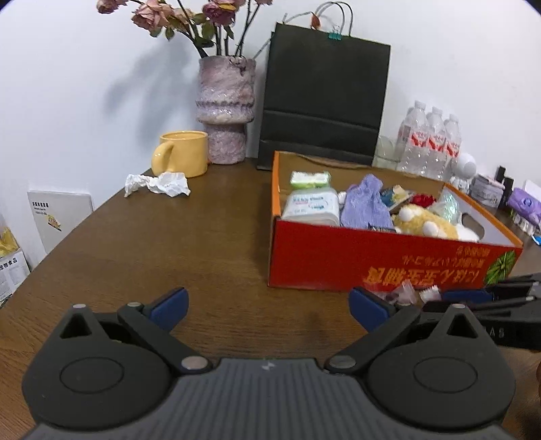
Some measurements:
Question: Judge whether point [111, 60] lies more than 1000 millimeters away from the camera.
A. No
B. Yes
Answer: A

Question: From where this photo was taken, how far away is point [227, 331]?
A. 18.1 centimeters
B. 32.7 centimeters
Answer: A

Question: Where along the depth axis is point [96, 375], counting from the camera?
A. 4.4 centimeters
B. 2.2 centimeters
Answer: A

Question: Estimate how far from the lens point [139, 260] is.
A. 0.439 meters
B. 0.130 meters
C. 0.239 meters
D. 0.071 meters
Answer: C

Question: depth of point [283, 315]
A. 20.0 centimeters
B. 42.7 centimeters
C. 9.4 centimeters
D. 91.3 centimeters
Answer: A

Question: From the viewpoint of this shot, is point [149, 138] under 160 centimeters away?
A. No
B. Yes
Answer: B

